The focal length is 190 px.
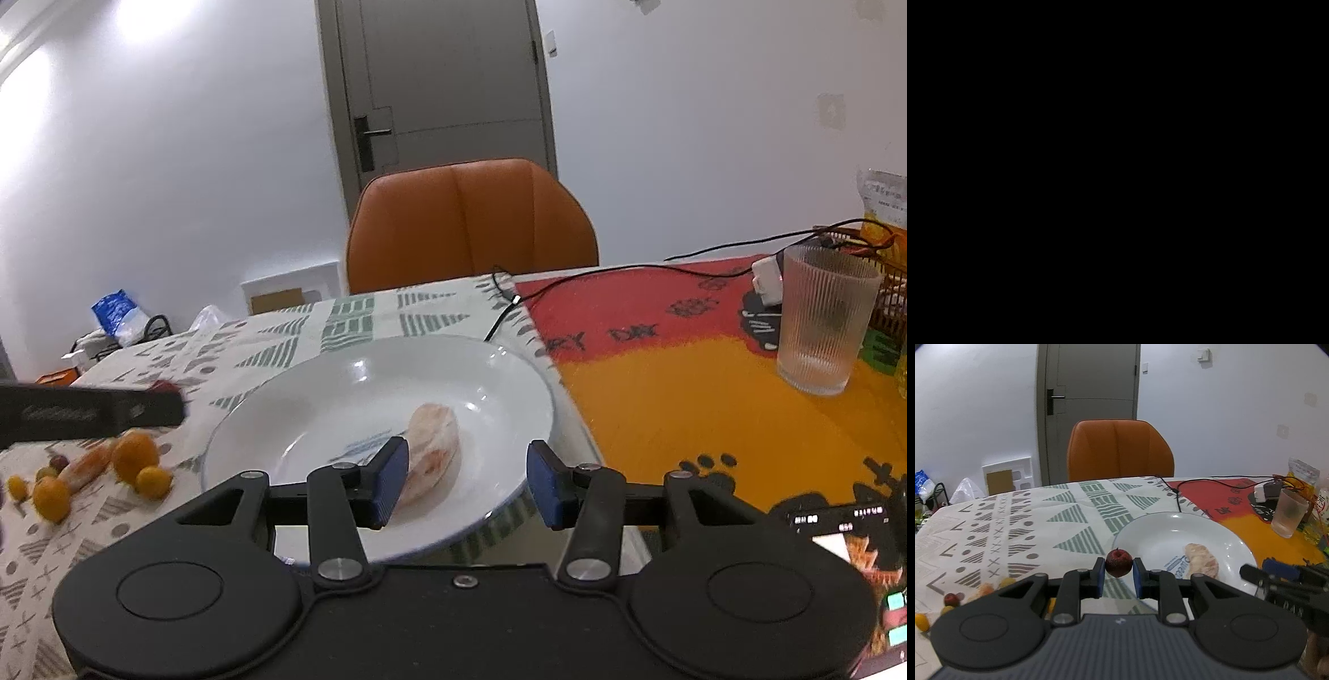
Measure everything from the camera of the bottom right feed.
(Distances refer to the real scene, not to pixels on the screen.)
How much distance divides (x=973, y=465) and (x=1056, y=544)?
5.241ft

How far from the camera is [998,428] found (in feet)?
4.014

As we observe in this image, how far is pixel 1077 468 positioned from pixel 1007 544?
0.433 meters

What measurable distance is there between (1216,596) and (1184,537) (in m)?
0.233

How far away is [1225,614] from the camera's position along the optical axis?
0.056 meters

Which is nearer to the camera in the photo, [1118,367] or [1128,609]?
[1128,609]

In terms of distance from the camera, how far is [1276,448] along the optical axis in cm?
55.8

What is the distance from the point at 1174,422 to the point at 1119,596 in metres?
1.250

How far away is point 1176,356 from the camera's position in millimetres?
920

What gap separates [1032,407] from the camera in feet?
4.119

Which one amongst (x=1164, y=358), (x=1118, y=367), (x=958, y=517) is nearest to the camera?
(x=958, y=517)

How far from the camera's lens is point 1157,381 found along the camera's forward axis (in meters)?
1.190

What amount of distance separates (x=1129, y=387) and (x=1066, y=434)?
0.707 m

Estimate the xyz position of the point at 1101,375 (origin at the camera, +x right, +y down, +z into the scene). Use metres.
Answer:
(-0.163, -1.196, 1.307)

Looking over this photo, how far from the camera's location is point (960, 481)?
1258 millimetres

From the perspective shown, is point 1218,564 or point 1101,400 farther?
point 1101,400

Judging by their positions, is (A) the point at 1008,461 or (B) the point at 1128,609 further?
(A) the point at 1008,461

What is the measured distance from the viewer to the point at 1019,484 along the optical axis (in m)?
1.498

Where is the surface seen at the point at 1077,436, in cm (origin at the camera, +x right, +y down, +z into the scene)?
(-15.7, -30.0, 65.9)

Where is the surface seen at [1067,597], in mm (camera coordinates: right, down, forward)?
(-22, 34, 73)

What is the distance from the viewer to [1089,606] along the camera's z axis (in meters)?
0.205

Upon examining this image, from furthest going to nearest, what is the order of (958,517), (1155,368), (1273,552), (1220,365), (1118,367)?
1. (1118,367)
2. (1155,368)
3. (1220,365)
4. (958,517)
5. (1273,552)

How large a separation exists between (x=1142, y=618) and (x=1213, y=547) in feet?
0.867
